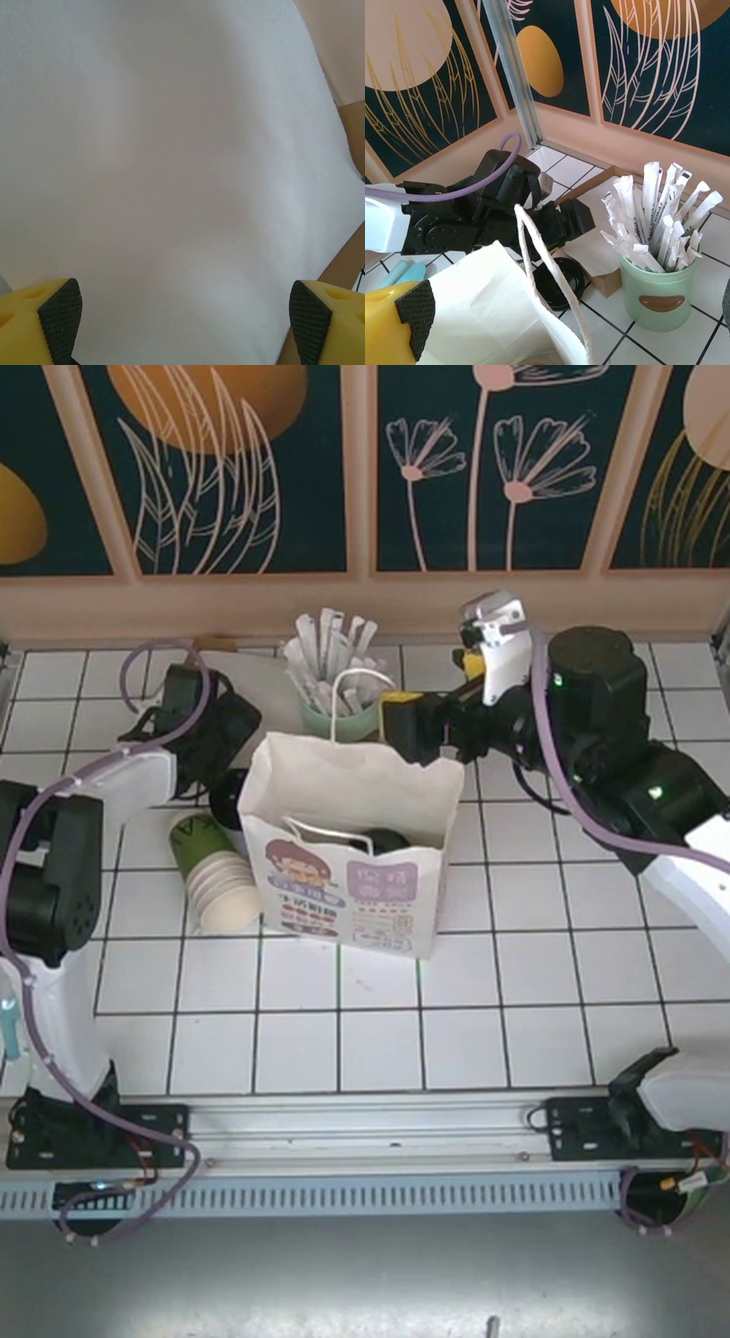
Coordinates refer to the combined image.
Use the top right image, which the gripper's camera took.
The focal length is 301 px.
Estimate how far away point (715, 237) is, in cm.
55.2
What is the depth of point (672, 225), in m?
0.307
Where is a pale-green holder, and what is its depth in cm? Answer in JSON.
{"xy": [662, 304], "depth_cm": 39.0}
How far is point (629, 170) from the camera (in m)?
0.751
